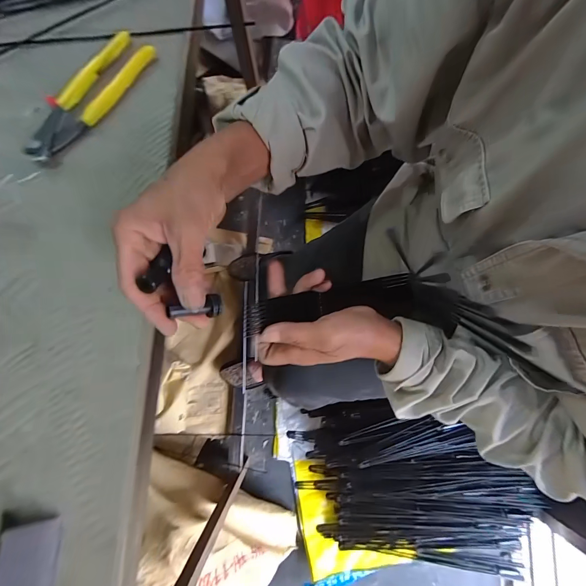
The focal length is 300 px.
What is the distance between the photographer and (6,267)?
288 millimetres

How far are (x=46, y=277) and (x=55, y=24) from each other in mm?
294

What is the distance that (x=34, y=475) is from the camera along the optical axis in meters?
0.250

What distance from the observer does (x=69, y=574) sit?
0.769 ft

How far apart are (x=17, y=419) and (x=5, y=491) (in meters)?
0.057

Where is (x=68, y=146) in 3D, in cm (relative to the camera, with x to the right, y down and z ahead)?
(-22.5, -14.7, 30.2)

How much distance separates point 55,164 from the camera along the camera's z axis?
0.302 m

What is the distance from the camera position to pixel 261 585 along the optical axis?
2.490ft

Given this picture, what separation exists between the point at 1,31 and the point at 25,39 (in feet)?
0.098

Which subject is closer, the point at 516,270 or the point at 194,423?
the point at 516,270

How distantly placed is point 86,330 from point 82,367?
0.032 m

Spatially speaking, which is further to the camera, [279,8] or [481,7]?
[279,8]

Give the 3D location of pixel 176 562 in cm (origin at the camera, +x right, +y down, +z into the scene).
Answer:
(-21.4, 49.2, 55.1)

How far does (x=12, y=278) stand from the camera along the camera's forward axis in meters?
0.286

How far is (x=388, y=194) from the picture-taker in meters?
0.460

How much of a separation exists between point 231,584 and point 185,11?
39.65 inches

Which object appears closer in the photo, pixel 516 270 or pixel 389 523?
pixel 516 270

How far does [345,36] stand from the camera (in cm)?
25.0

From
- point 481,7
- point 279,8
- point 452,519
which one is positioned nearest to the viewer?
point 481,7

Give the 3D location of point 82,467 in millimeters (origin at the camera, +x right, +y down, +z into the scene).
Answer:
(-175, 145, 250)

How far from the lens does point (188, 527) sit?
25.02 inches

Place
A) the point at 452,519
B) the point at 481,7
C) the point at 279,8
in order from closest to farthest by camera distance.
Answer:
the point at 481,7, the point at 452,519, the point at 279,8

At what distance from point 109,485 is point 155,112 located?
35.1 centimetres
